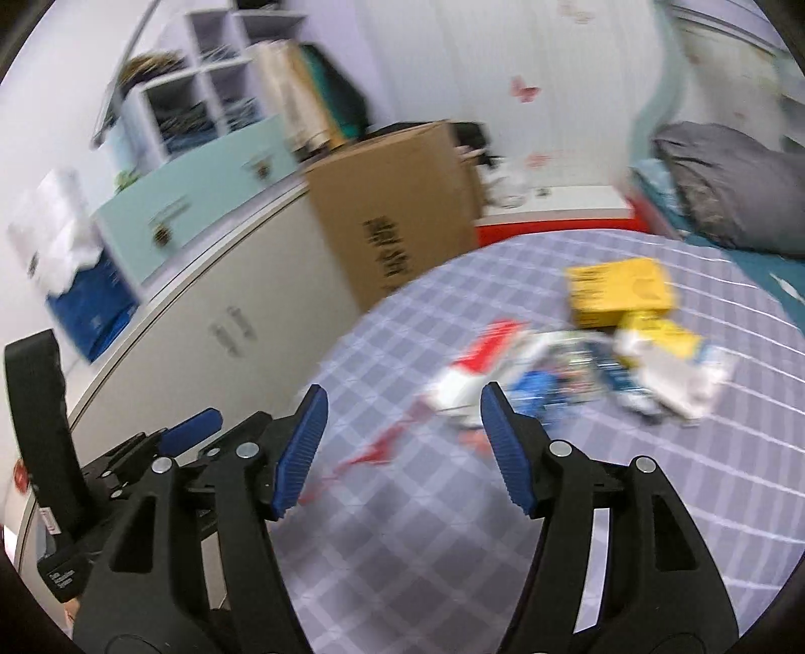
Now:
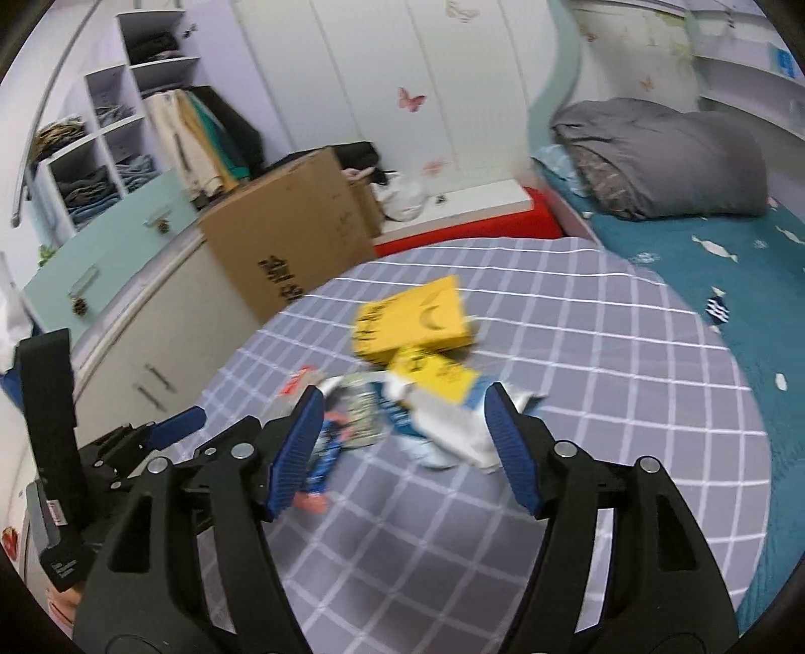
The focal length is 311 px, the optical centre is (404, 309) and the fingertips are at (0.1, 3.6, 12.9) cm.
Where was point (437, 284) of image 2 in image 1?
[637, 261]
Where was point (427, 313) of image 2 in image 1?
[641, 284]
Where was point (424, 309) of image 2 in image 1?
[635, 280]
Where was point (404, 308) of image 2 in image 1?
[619, 276]
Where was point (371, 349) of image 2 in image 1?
[599, 308]
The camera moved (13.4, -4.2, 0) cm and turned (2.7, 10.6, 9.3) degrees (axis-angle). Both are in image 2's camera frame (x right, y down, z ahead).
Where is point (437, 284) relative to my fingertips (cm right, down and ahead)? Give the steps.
Match in image 1: (637, 261)
Lens distortion: too large to triangulate
Depth by eye ≈ 25.8 cm
Right of the camera = (x − centre x) × depth / focal length = (437 − 404) × 25.8 / 311 = 2.7 cm
Down from the camera = (y − centre y) × depth / focal length = (284 − 309) × 25.8 / 311 = -2.1 cm
From the fingertips = (right, down, depth) − fingertips = (2.7, -2.1, 25.8) − (0.1, 3.6, 12.9) = (2.6, -5.7, 12.9) cm
Between the fingers? no
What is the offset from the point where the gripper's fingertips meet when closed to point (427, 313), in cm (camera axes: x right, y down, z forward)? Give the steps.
Match in image 1: (641, 284)
Lens distortion: too large to triangulate
Depth by eye ≈ 23.6 cm
Right of the camera = (x − centre x) × depth / focal length = (427 − 404) × 23.6 / 311 = 1.7 cm
Down from the camera = (y − centre y) × depth / focal length = (313 − 309) × 23.6 / 311 = 0.3 cm
From the fingertips = (right, down, depth) − fingertips = (1.7, 0.3, 23.6) − (0.1, 3.6, 12.9) = (1.6, -3.3, 10.7) cm
Between the fingers? no
